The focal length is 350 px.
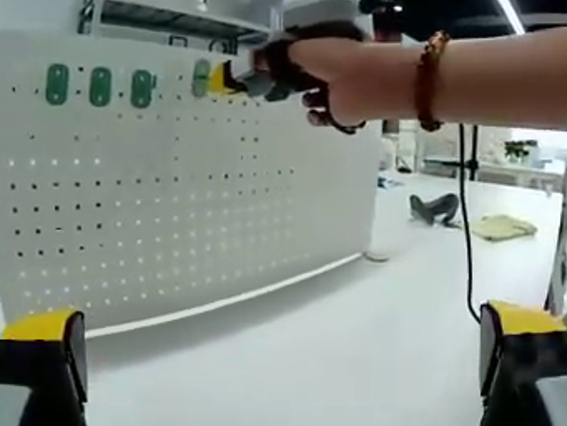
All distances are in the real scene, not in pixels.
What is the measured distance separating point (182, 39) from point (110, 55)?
2.838m

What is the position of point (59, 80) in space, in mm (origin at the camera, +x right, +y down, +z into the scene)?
(-243, -131, 302)

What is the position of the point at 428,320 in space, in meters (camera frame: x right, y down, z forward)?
(0.224, 0.177, 0.506)

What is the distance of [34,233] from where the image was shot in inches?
12.77

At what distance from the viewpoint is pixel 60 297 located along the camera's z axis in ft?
1.182

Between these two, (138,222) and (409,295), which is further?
(409,295)

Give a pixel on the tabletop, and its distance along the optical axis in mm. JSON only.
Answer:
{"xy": [285, 391], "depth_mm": 357}

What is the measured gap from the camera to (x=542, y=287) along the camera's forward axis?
56.4 centimetres

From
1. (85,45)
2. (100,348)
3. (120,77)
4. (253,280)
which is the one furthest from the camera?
(253,280)

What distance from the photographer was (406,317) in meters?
0.520

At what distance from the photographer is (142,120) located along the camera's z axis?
15.10 inches

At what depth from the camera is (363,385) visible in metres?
0.369

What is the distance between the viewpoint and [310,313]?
532 mm

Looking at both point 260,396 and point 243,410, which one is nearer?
point 243,410

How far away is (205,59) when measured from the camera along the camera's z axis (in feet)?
1.353

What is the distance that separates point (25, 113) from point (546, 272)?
0.962 m

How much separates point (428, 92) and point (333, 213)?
48.6 cm

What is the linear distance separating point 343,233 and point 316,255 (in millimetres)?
82
